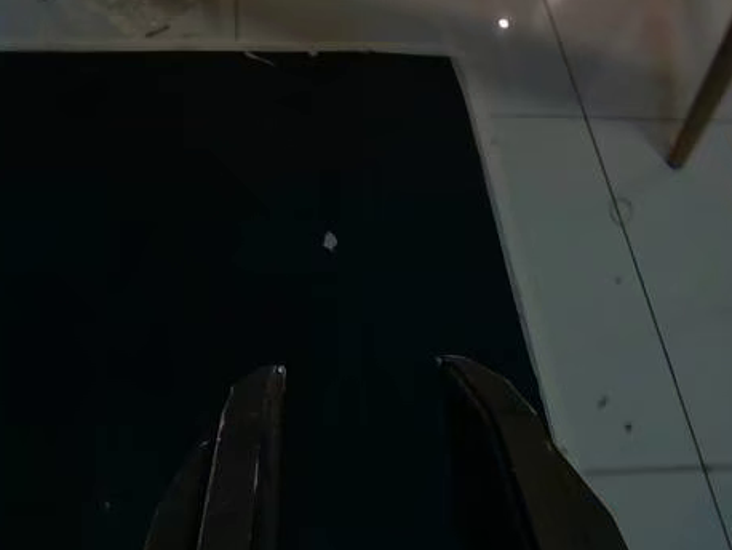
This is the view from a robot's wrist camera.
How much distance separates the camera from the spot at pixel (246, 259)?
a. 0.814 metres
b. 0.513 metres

a. 0.814 metres

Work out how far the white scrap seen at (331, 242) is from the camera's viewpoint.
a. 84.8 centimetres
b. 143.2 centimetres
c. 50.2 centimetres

a. 84.8 centimetres

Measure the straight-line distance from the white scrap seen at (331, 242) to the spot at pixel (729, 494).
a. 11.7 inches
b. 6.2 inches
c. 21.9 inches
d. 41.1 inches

c. 21.9 inches

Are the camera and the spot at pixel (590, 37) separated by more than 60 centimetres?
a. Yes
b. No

a. Yes

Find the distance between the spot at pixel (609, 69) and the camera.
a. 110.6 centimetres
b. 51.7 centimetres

a. 110.6 centimetres

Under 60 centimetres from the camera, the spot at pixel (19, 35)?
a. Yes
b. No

b. No

